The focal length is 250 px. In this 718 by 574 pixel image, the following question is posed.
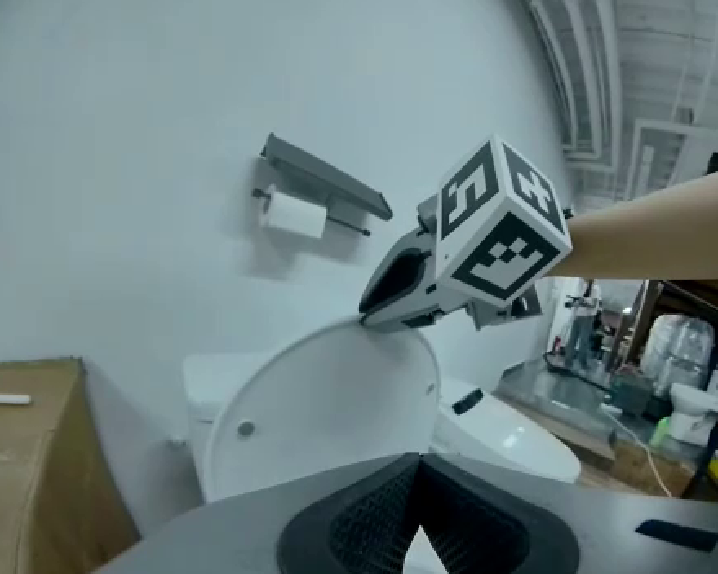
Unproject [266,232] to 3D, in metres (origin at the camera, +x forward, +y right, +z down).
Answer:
(0.495, -0.181, -0.109)

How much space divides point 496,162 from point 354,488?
16.4 cm

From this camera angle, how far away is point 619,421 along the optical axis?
1031mm

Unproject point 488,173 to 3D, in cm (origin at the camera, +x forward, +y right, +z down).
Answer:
(12.0, 6.7, -6.5)

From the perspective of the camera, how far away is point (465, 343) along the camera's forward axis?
1112 millimetres

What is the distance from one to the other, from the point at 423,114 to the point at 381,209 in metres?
0.38

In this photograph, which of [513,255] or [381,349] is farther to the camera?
[381,349]

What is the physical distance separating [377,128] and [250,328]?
546mm

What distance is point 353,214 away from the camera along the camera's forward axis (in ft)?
1.98

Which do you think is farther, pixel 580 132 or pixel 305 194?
pixel 580 132

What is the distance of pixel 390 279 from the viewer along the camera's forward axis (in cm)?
25.1

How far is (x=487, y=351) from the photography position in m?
1.34

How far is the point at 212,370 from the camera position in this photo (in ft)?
0.89

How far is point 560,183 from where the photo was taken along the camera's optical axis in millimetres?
1762

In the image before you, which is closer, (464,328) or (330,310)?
(330,310)

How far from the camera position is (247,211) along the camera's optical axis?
1.516 ft

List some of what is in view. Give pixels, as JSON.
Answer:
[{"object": "lid", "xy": [319, 410]}]

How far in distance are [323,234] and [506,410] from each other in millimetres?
919
